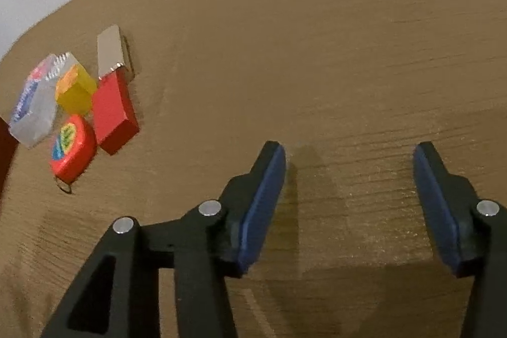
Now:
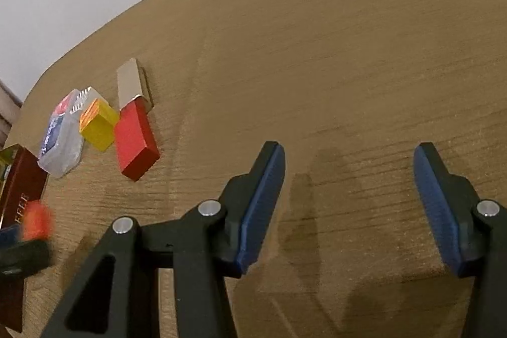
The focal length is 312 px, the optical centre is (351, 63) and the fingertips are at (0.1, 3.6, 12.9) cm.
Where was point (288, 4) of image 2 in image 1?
out of view
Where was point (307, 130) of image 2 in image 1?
[294, 114]
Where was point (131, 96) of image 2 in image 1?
[112, 65]
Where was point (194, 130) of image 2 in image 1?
[176, 104]
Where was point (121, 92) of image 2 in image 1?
[100, 59]
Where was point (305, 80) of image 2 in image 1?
[294, 61]
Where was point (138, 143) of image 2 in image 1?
[117, 115]
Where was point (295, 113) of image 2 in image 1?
[282, 95]
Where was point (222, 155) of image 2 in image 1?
[204, 131]
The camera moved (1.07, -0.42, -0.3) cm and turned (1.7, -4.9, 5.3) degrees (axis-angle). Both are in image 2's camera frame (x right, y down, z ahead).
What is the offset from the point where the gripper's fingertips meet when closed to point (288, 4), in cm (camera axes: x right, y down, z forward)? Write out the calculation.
In image 1: out of view, so can't triangulate
Estimated depth ≈ 25.7 cm
Right of the camera ≈ -5.3 cm
Down from the camera ≈ -5.0 cm
Offset = (right, down, depth) - fingertips = (-5.3, -5.0, 25.7) - (0.1, 3.6, 12.9) = (-5.4, -8.6, 12.8) cm
Between the fingers? no
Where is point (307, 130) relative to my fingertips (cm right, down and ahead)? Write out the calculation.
In image 1: (294, 114)
Lens distortion: small
Without the rotation = (294, 114) rotated by (-1.7, 4.9, -5.3) degrees = (326, 127)
Shift in x = 326 - 307 = 19 px
Pixels from centre = 326 - 351 = -25 px
Depth = (focal length · move right - pixels from centre · move ahead) / shift = (312 · 1.07 - (-25) · (-0.3)) / 19 = (333.84 - 7.5) / 19 = 326.34 / 19 = 17.2 cm
Right of the camera = (x - centre x) · depth / focal length = (307 - 351) · 17.2 / 312 = -2.4 cm
Down from the camera = (y - centre y) · depth / focal length = (130 - 63) · 17.2 / 312 = 3.7 cm
Offset = (right, down, depth) - fingertips = (-2.4, 3.7, 17.2) - (0.1, 3.6, 12.9) = (-2.5, 0.1, 4.3) cm
Between the fingers? no
